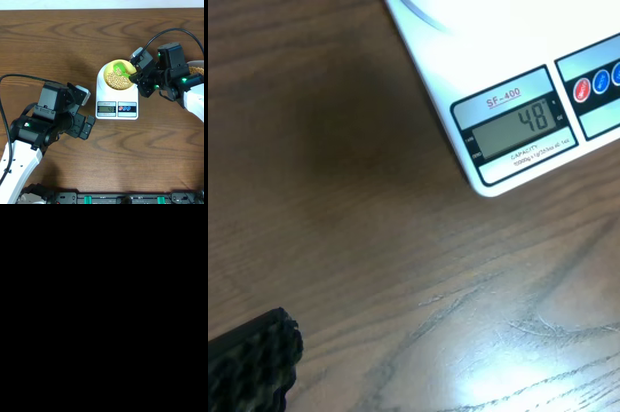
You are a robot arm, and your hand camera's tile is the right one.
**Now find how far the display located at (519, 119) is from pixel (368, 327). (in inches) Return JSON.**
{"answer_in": 6.3}

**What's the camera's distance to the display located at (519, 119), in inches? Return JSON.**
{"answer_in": 8.8}

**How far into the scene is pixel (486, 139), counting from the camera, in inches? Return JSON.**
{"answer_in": 8.8}

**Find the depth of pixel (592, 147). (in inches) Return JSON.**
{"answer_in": 8.8}

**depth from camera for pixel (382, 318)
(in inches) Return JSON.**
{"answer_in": 9.4}

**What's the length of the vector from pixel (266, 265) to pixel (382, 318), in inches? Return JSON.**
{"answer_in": 3.0}

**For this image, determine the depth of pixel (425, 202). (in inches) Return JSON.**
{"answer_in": 9.5}

